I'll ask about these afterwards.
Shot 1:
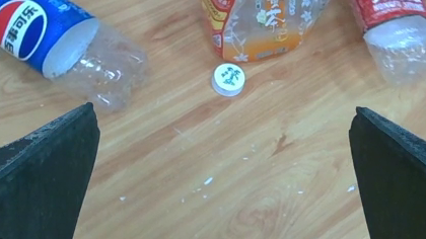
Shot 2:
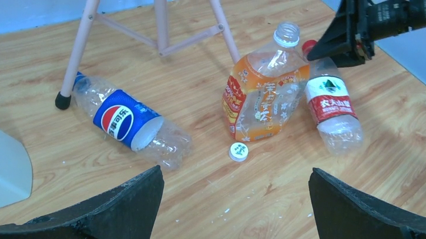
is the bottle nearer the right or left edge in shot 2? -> left
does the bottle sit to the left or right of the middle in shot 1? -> left
